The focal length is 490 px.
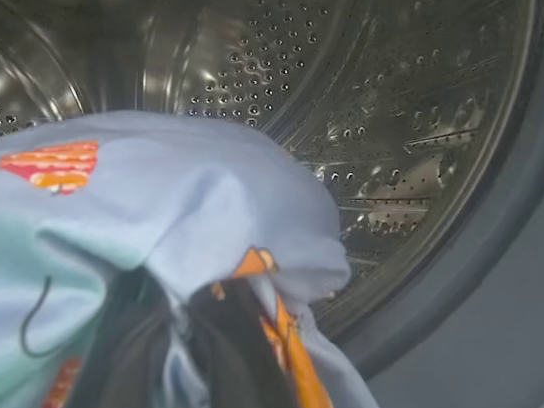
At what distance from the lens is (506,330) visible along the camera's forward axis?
18.7 centimetres

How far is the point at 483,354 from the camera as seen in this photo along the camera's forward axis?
19.4cm

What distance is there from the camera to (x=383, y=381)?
0.23 metres

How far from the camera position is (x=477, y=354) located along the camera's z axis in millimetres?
196

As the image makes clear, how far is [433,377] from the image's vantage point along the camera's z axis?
20.9 centimetres
